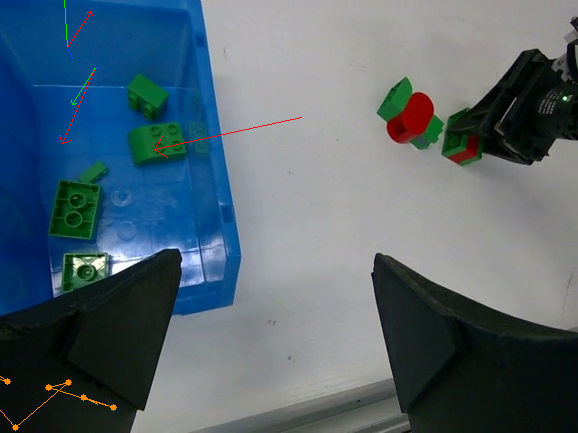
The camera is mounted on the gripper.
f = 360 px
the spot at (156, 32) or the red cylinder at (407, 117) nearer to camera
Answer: spot at (156, 32)
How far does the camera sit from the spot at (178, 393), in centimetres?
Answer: 31.7
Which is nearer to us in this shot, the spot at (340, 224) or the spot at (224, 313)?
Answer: spot at (224, 313)
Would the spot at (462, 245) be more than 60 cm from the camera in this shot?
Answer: no
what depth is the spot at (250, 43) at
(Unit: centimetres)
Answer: 40.9
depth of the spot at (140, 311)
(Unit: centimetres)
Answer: 11.0
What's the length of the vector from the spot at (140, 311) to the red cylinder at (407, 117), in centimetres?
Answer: 40.6
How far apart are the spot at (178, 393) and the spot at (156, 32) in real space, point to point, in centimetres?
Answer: 30.9
